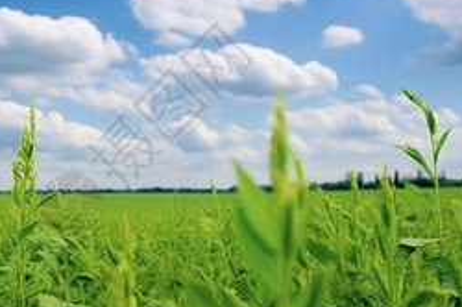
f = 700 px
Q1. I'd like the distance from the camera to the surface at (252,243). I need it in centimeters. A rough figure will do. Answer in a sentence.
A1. Relative to the camera, the surface at (252,243) sits at a depth of 55 cm.

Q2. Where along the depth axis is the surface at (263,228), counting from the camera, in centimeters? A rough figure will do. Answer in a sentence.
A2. From the lens, the surface at (263,228) is about 53 cm away.

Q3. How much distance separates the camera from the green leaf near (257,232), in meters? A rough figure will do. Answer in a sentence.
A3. The green leaf near (257,232) lies at roughly 0.54 m from the camera.

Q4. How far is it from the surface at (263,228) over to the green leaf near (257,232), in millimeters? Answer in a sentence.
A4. A string stretched from the surface at (263,228) to the green leaf near (257,232) would measure 6 mm.

